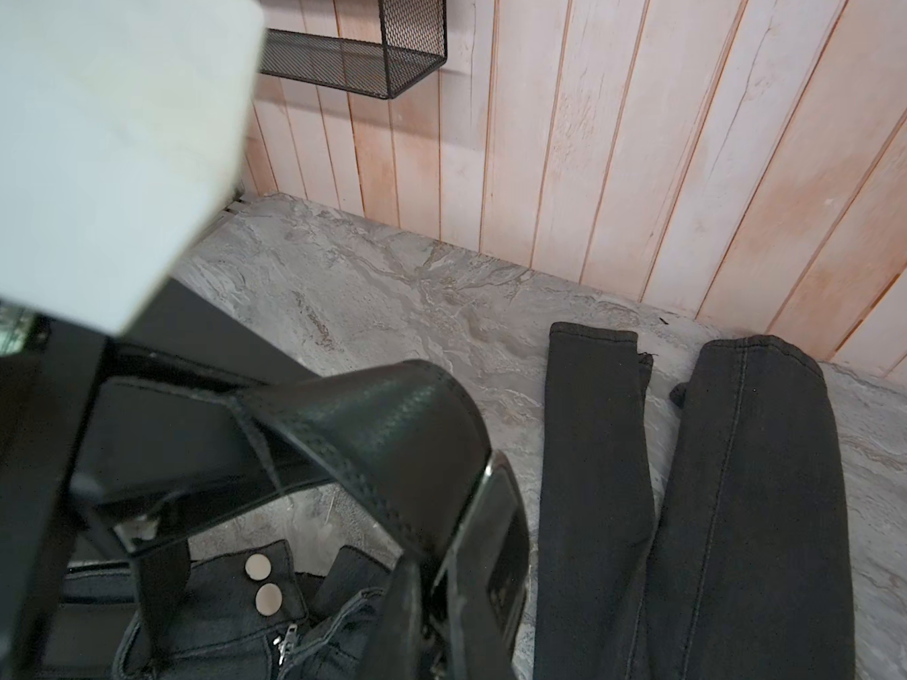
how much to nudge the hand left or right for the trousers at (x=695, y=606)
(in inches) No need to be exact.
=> right: 8 inches
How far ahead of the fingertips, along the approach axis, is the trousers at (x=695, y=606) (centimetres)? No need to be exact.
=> 15 centimetres
